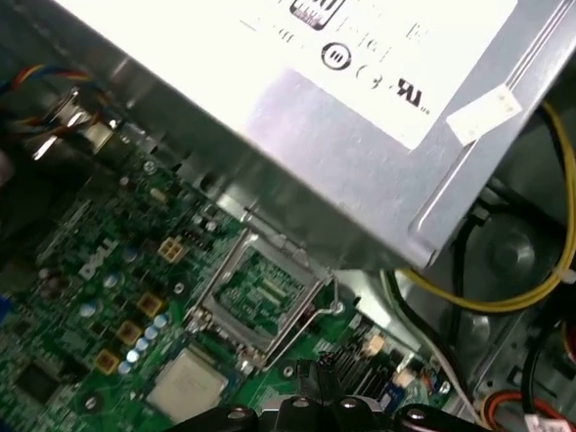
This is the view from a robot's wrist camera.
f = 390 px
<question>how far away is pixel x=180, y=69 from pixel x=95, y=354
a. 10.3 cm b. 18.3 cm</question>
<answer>b</answer>
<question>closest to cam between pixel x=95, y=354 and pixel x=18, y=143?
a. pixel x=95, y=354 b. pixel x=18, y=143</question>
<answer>b</answer>
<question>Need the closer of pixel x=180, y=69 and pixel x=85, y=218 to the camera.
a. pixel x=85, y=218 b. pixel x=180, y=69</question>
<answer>b</answer>
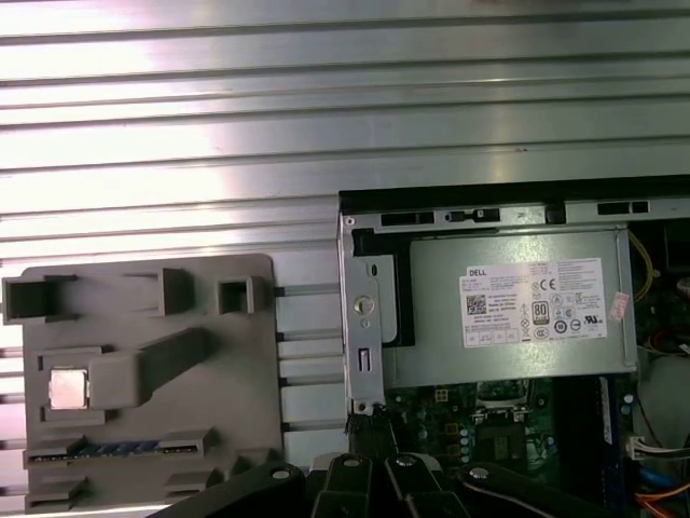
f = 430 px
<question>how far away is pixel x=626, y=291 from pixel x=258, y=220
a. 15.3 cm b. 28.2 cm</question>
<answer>b</answer>
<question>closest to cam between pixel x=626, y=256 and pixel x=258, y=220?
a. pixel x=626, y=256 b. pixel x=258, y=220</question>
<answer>a</answer>
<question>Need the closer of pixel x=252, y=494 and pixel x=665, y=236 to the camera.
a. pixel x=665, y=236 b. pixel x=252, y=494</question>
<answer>b</answer>
